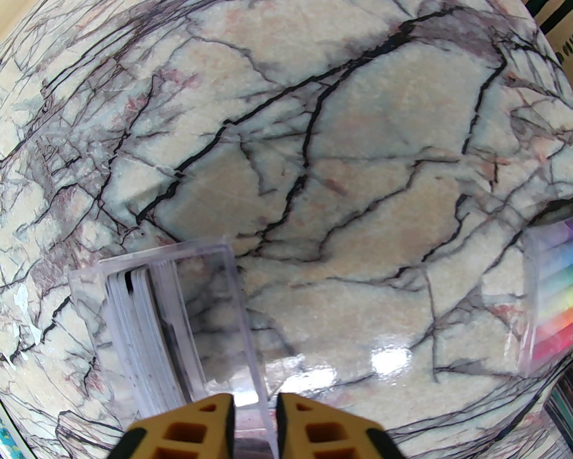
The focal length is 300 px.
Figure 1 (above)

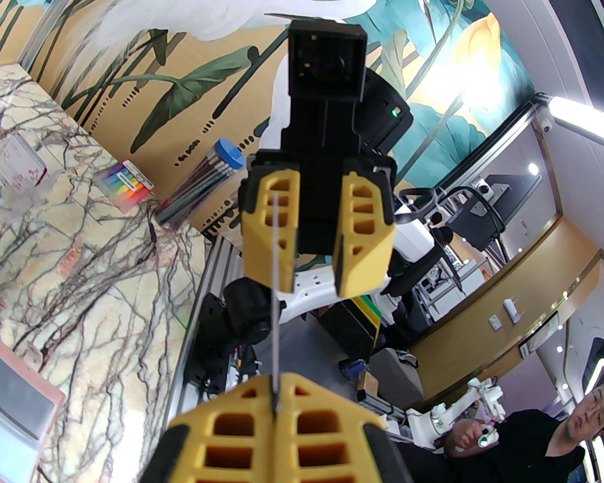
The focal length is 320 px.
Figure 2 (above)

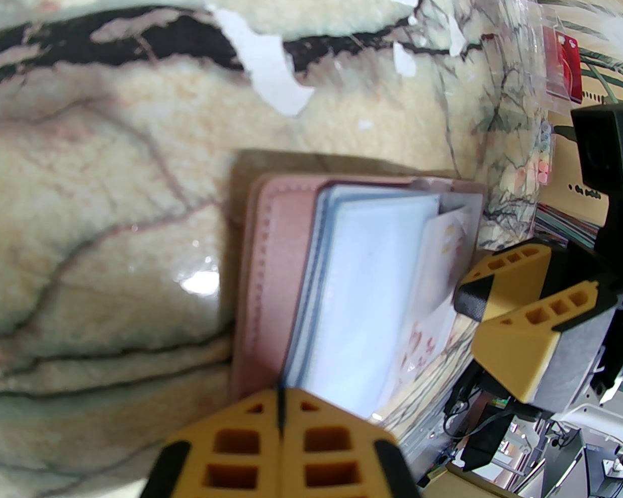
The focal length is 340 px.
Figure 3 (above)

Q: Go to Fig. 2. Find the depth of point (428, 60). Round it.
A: ~22in
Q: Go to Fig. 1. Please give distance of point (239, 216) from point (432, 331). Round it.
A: ~5in
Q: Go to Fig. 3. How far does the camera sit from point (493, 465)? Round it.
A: ~142in
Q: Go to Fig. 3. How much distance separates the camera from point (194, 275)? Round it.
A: ~3in
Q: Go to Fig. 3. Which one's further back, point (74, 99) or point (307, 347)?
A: Point (307, 347)
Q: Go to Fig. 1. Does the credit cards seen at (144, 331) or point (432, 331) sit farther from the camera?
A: Point (432, 331)
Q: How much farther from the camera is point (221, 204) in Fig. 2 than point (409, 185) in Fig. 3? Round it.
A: 24in
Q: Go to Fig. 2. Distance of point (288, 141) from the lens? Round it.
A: ~8in
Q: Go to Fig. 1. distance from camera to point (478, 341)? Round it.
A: ~5in
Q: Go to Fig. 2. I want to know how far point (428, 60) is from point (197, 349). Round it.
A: ~29in
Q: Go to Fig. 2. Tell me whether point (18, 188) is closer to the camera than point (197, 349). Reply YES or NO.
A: YES
